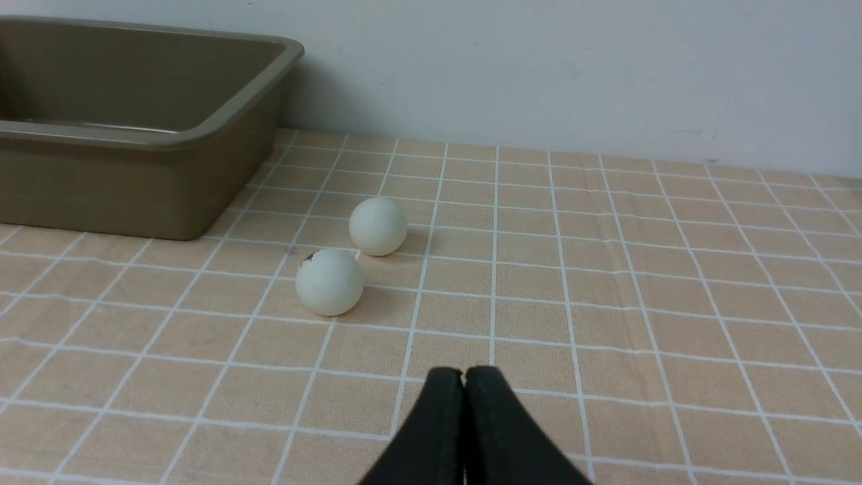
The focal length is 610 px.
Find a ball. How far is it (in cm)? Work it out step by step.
Location: (330, 277)
Edges: (295, 282), (363, 282)
Apparent span = 363 - 295 = 68 px
Real span ≈ 3.9 cm
Distance from the camera = focal length × real span / apparent span = 610 × 3.9 / 68 = 35.0 cm
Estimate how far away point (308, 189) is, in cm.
50.2
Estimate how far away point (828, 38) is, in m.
0.508
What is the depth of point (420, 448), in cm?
8.5
